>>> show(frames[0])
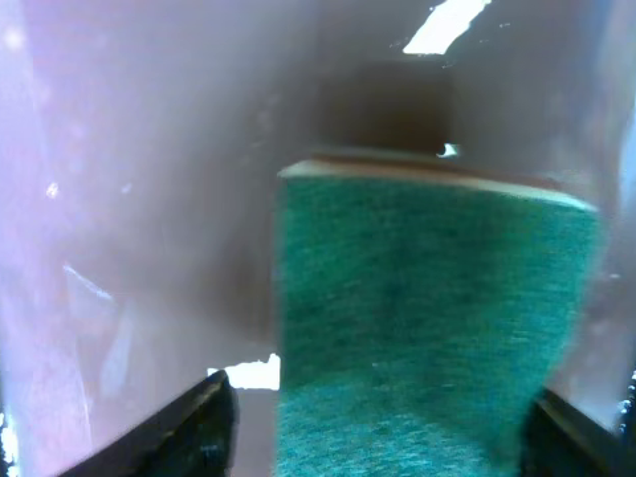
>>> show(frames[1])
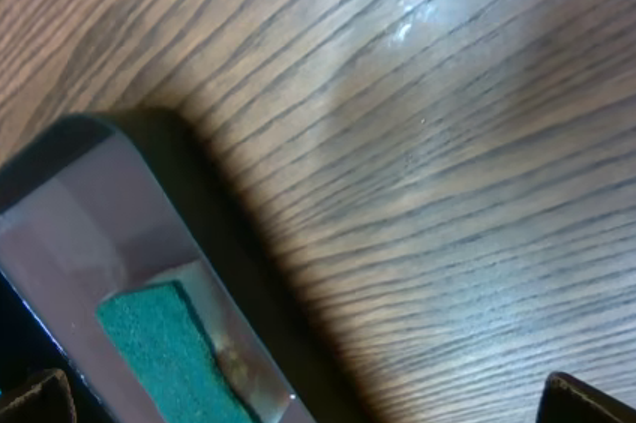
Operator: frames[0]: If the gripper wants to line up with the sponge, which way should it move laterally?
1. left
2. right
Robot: 2.
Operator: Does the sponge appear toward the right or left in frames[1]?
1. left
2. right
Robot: 1.
